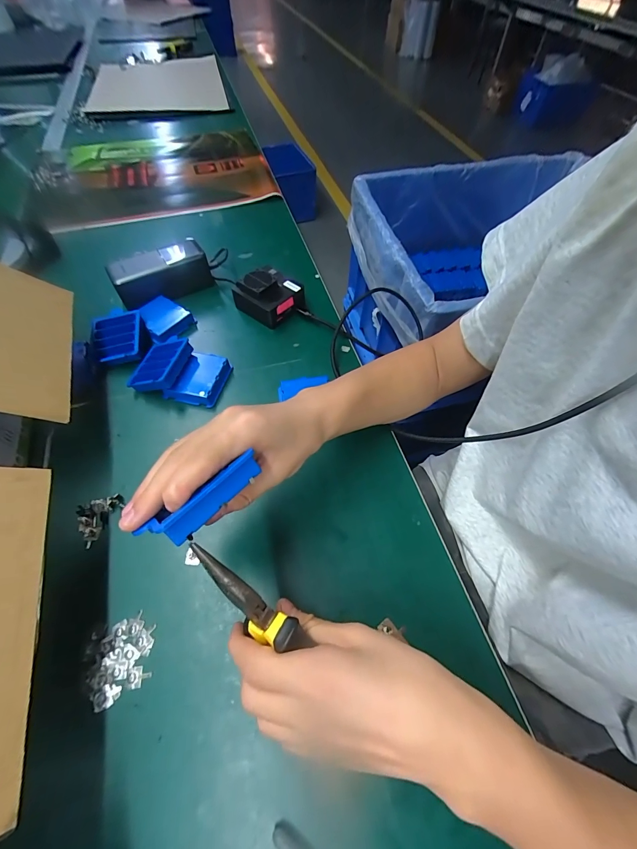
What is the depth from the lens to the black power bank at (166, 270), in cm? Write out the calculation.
Opposite edges: (113, 287), (208, 261)
True size parallel to the image plane ≈ 14.3 cm
Apparent size = sqrt((208 - 113)^2 + (287 - 261)^2) = 98 px
Focal length ≈ 340 px
Distance = focal length * true size / apparent size = 340 * 14.3 / 98 = 49.6 cm
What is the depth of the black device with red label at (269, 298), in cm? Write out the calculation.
Opposite edges: (244, 275), (304, 310)
True size parallel to the image plane ≈ 9.8 cm
Apparent size = sqrt((304 - 244)^2 + (310 - 275)^2) = 69 px
Distance = focal length * true size / apparent size = 340 * 9.8 / 69 = 48.3 cm
